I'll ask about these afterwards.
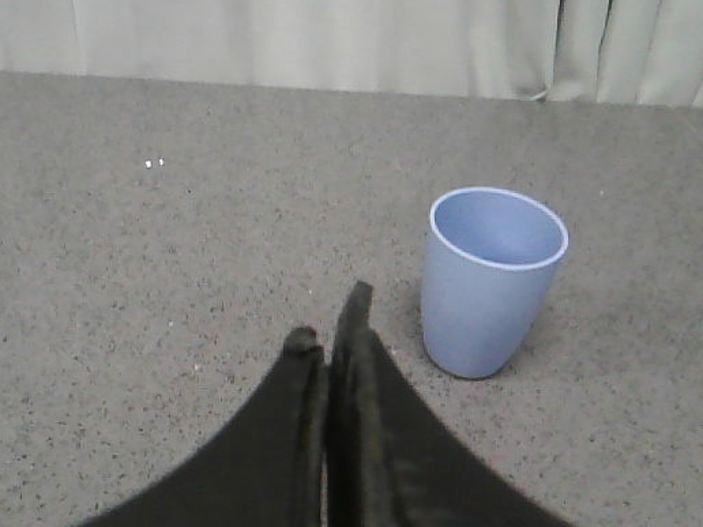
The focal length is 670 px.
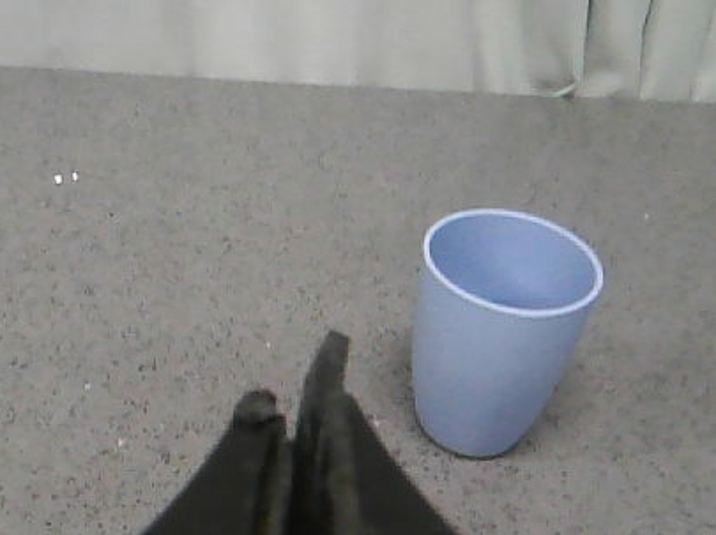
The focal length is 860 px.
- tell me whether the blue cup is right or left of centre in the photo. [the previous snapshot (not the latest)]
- Right.
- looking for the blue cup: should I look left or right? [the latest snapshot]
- Right.
